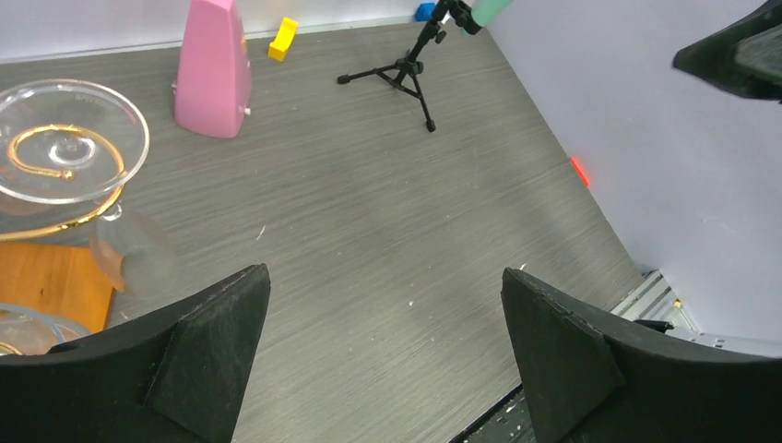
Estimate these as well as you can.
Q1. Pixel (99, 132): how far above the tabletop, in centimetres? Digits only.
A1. 33.4

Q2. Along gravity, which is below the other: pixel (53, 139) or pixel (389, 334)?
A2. pixel (389, 334)

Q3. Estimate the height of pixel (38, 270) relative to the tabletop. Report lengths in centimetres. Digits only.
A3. 2.1

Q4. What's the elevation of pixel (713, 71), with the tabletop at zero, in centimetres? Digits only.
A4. 42.5

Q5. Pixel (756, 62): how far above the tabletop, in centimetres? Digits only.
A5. 45.7

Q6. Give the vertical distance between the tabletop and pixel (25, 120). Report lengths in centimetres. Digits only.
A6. 33.5

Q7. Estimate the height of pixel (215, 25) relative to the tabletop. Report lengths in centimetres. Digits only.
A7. 17.3

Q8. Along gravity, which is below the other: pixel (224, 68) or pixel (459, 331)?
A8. pixel (459, 331)

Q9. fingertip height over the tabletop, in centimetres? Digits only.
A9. 41.0

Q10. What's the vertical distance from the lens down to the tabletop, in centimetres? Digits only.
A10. 54.4

